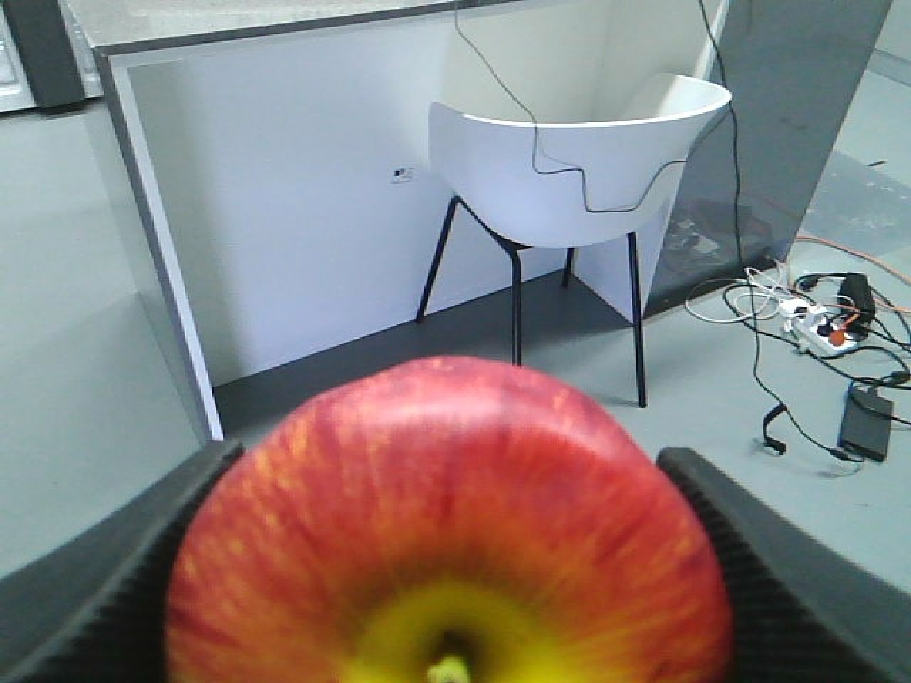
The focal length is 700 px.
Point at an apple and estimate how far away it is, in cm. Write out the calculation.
Pixel: (449, 485)
Edges: (194, 520), (698, 520)
Span in the image = 698 - 194 = 504 px
Physical span: about 6.5 cm
Distance from the camera = focal length * physical span / span in the image = 700 * 6.5 / 504 = 9.0 cm
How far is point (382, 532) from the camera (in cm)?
8.3
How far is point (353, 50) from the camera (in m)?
1.394
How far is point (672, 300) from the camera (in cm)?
205.9
